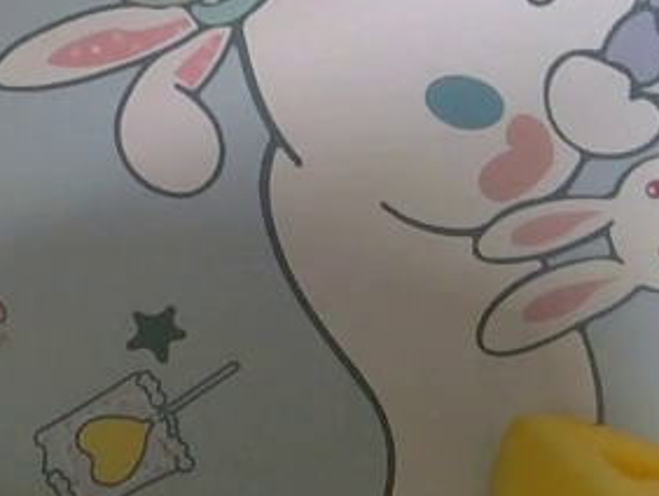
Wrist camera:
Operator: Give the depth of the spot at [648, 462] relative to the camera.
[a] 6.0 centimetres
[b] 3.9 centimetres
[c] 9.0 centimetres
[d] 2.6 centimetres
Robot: c
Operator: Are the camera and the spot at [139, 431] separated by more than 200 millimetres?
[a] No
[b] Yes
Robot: a
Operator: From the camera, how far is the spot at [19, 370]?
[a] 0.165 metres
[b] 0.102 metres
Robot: b
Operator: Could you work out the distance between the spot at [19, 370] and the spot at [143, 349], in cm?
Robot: 1.4 centimetres
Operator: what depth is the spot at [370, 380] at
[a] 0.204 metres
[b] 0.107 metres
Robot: b
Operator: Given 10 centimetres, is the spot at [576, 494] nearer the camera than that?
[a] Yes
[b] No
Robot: a
